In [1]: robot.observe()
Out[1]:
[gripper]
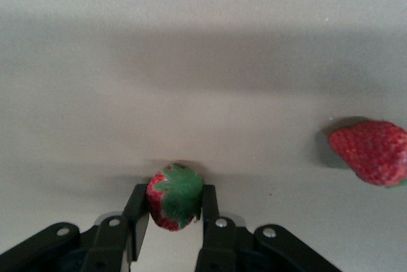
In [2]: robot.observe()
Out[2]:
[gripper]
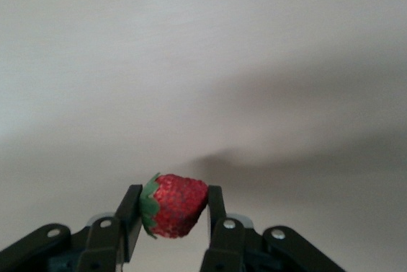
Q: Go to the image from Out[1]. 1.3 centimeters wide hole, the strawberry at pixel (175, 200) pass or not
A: No.
